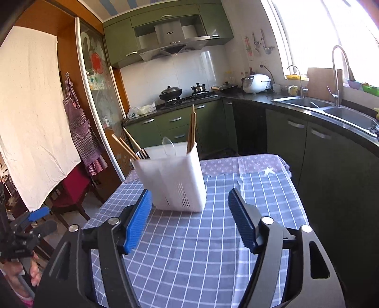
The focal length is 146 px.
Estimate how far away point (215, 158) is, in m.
1.924
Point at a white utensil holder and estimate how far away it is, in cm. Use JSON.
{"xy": [176, 182], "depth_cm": 29.5}
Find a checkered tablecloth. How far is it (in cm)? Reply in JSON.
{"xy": [189, 248], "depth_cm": 24.8}
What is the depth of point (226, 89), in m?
1.776
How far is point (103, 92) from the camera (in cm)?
130.0
